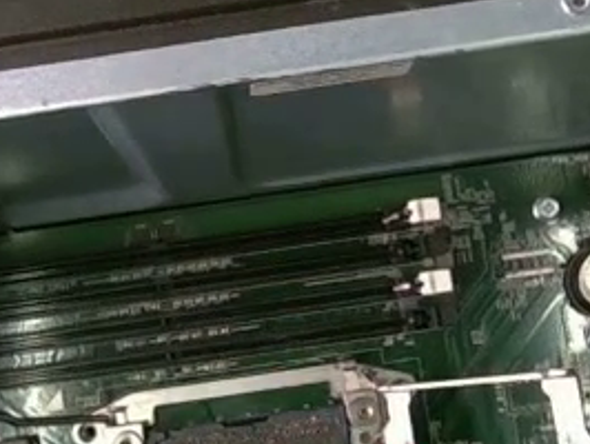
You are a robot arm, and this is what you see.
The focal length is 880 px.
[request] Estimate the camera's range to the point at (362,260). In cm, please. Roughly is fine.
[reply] 26 cm
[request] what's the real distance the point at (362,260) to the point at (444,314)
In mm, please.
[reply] 29 mm
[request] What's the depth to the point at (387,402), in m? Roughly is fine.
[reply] 0.26 m
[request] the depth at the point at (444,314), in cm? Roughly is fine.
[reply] 25 cm
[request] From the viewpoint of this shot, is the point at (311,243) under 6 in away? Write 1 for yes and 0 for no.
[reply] 0
